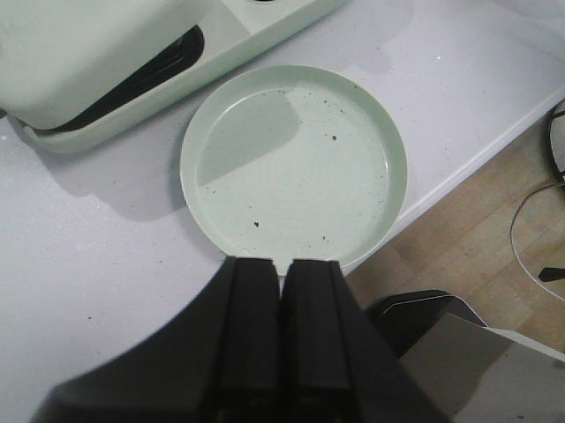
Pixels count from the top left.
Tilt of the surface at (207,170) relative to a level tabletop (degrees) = 2
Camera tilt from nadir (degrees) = 17
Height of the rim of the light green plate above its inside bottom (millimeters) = 15
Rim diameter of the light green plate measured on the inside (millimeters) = 170
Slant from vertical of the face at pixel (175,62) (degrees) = 85
